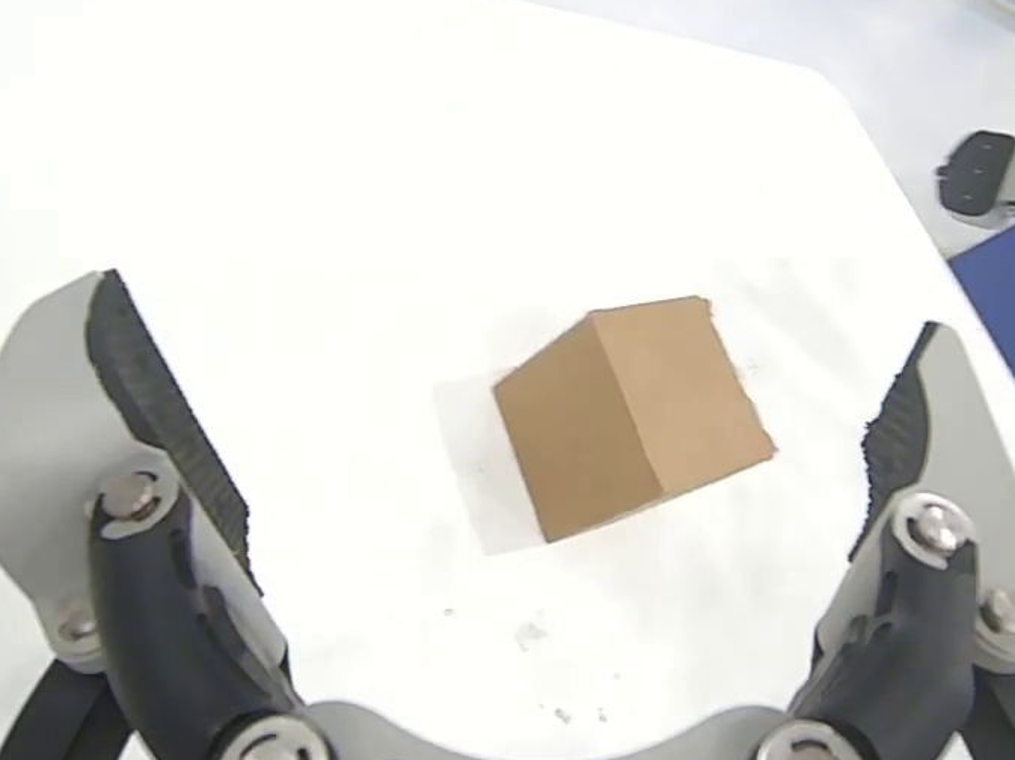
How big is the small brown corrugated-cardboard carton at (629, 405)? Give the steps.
Physical size ≈ 10.9 cm
Edges: (515, 449), (732, 367)
Apparent size = sqrt((732 - 515)^2 + (449 - 367)^2) = 232 px
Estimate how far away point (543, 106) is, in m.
0.497
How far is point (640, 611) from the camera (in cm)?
34.6
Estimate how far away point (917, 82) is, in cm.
351.1
